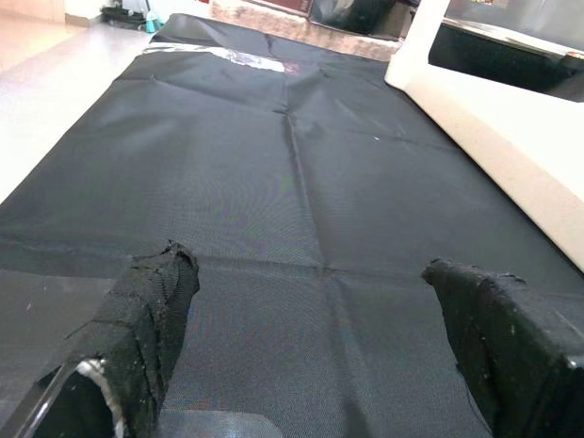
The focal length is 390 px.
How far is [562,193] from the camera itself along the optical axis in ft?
0.92

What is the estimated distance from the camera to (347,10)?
0.96 m

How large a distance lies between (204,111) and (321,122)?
0.361ft

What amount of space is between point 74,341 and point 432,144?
0.39 m

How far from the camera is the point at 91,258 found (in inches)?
6.40

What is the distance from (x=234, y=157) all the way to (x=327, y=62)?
37.9 cm

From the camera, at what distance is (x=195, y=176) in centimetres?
23.3

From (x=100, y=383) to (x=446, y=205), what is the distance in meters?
0.27

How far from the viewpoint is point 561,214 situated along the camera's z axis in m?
0.28

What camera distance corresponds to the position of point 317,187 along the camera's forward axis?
0.26m

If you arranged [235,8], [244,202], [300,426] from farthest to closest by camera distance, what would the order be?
[235,8]
[244,202]
[300,426]

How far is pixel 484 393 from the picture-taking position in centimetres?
7.8

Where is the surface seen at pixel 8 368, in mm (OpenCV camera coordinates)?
(-88, 47, 119)

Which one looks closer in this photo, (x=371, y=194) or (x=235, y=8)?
(x=371, y=194)

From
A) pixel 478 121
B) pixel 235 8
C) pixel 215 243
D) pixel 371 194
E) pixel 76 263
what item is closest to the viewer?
pixel 76 263

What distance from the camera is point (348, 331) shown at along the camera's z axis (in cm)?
16.3

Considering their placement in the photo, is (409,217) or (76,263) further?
(409,217)

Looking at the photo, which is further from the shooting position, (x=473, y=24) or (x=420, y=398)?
(x=473, y=24)

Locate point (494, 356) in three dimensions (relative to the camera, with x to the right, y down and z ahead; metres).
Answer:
(0.040, 0.027, 0.075)

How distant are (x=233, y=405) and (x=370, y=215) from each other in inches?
5.99

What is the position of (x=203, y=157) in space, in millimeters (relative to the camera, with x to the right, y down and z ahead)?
(-59, -40, 254)

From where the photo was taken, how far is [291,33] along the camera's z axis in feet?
3.18

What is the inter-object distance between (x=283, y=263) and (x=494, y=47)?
709 millimetres
